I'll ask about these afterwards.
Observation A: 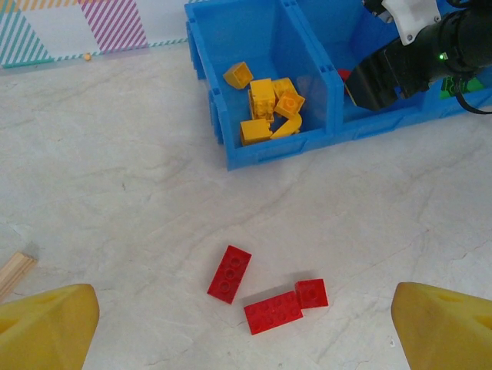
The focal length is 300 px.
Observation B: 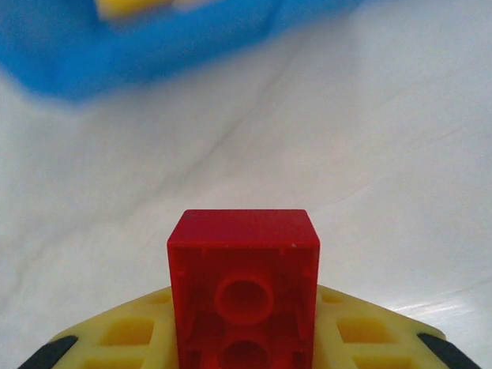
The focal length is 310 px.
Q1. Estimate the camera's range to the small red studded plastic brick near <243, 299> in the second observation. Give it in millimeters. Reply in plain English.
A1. Measured from the camera, the small red studded plastic brick near <243, 299> in the second observation is 65 millimetres away.

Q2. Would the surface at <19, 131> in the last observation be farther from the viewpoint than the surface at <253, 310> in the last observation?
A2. Yes.

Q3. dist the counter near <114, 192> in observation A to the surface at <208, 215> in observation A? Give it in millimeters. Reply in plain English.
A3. The counter near <114, 192> in observation A and the surface at <208, 215> in observation A are 139 millimetres apart.

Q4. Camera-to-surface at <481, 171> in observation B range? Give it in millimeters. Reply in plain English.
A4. The camera is separated from the surface at <481, 171> in observation B by 176 millimetres.

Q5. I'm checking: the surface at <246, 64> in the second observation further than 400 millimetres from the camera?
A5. No.

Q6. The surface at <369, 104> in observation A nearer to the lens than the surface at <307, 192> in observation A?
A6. Yes.

